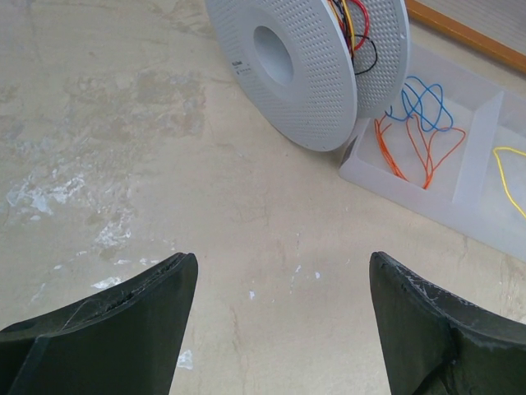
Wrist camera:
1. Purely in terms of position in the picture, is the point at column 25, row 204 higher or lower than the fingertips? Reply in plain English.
In the picture, the point at column 25, row 204 appears higher than the fingertips.
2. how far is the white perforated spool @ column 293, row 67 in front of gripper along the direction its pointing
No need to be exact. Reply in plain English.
The forward offset of the white perforated spool @ column 293, row 67 from the gripper's fingertips along the tool axis is 20 cm.
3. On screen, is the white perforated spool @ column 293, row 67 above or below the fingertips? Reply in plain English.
The white perforated spool @ column 293, row 67 appears above the fingertips in the photo.
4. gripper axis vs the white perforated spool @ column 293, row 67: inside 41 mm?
Yep.
